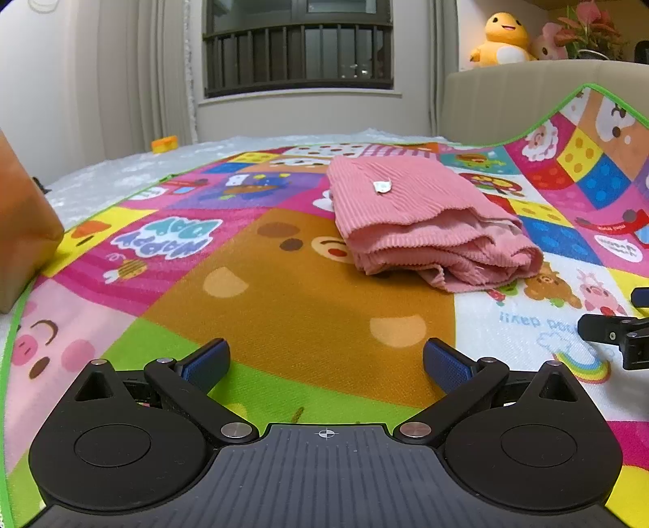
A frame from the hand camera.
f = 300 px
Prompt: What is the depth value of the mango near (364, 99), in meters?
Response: I don't see any mango in this image.

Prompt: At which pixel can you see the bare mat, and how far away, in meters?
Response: I can't tell, because I don't see any bare mat.

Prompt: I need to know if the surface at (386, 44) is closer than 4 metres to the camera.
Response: Yes

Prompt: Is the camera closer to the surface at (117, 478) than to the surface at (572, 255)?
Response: Yes

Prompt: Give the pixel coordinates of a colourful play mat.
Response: (283, 293)

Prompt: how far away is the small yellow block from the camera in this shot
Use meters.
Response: Looks like 1.057 metres.

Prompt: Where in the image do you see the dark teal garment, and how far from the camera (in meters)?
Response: This image doesn't seem to have a dark teal garment in it.

